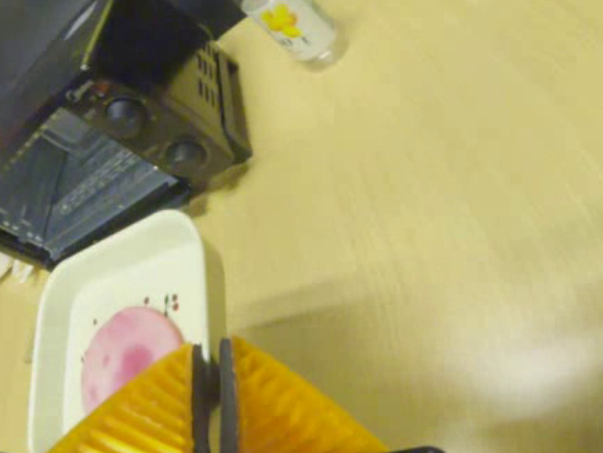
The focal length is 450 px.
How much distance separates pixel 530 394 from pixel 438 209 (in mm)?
157

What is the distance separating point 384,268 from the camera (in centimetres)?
30.1

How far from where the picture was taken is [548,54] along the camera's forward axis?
0.926ft

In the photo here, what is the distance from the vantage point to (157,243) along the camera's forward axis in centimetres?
19.0

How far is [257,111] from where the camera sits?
469 mm

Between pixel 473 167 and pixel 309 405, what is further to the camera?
pixel 473 167

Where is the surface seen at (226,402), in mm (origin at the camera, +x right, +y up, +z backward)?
(-18, -55, -110)

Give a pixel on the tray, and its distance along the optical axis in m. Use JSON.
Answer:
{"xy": [127, 272], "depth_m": 0.203}

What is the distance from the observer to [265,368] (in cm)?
13.0

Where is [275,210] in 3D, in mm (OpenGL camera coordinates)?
(-23, 16, -388)

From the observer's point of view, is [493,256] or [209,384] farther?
[493,256]

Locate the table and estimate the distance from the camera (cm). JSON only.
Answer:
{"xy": [533, 189], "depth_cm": 25.8}

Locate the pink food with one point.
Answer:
(127, 351)

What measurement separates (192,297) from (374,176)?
0.218 meters

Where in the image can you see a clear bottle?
[278,3]

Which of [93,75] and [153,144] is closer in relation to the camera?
[93,75]

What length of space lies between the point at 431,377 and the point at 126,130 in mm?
326

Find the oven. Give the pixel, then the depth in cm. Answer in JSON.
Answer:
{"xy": [133, 107], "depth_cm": 34.1}

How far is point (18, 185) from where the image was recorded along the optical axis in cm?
50.9

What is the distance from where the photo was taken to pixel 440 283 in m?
0.271

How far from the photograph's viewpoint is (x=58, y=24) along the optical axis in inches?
24.14

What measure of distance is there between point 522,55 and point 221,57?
1.191 ft
